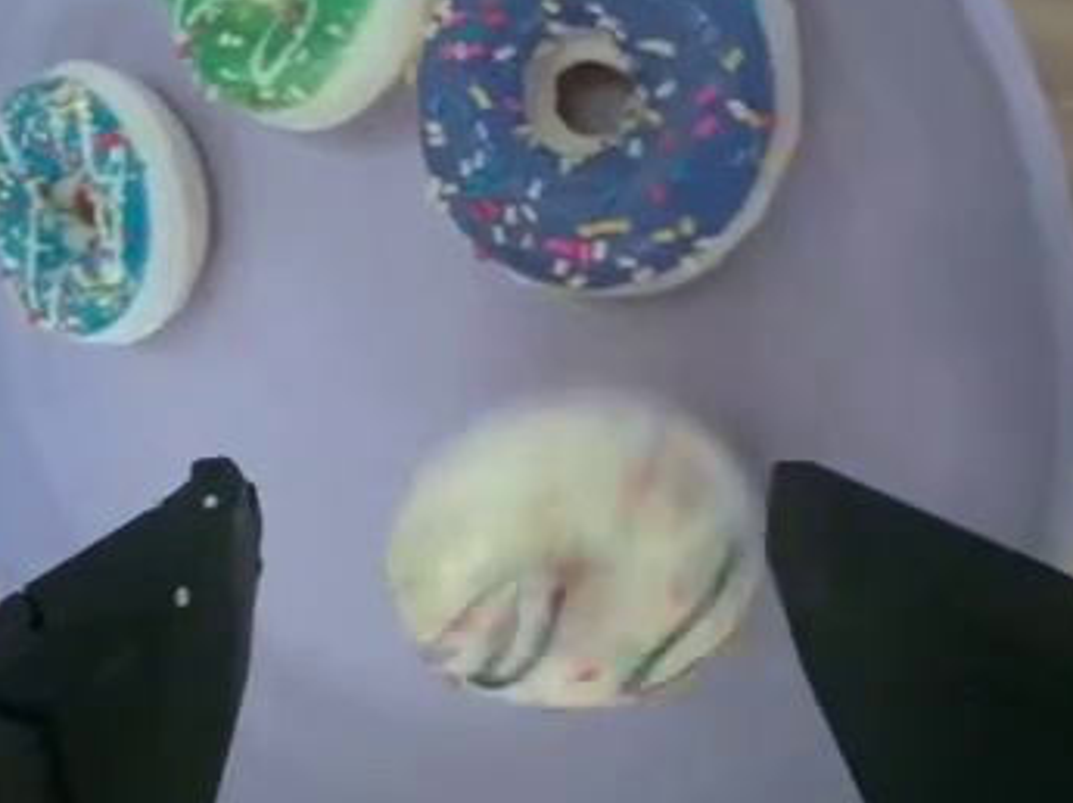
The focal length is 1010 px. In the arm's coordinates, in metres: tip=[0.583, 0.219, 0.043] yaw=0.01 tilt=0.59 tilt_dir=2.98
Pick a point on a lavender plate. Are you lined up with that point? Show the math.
Lavender plate: pixel (884, 384)
Going straight down, the gripper lands at: (607, 432)
Error right in the picture ≈ 0.030 m
Error up in the picture ≈ 0.010 m
Picture right, in the arm's axes = (cos(yaw), sin(yaw)) = (cos(0.01), sin(0.01)) = (1.000, 0.010)
Picture up, in the arm's axes = (-sin(yaw), cos(yaw)) = (-0.010, 1.000)
Move = error right × picture right + error up × picture up = 0.030 × (1.000, 0.010) + 0.010 × (-0.010, 1.000) = (0.030, 0.010) m
Goal = tip + move = (0.583, 0.219) + (0.030, 0.010) = (0.613, 0.229) m
Length of the move = √(0.030² + 0.010²) = 0.032 m
Lined up (within 0.02 m)? 0.032 ≥ 0.02, so no
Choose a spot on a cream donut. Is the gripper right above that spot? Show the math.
Cream donut: pixel (573, 549)
Going straight down, the gripper lands at: (607, 432)
Error right in the picture ≈ -0.002 m
Error up in the picture ≈ -0.015 m
Picture right, in the arm's axes = (cos(yaw), sin(yaw)) = (cos(0.01), sin(0.01)) = (1.000, 0.010)
Picture up, in the arm's axes = (-sin(yaw), cos(yaw)) = (-0.010, 1.000)
Move = error right × picture right + error up × picture up = -0.002 × (1.000, 0.010) + (-0.015) × (-0.010, 1.000) = (-0.002, -0.015) m
Goal = tip + move = (0.583, 0.219) + (-0.002, -0.015) = (0.581, 0.204) m
Length of the move = √((-0.002)² + (-0.015)²) = 0.015 m
Lined up (within 0.02 m)? 0.015 < 0.02, so yes
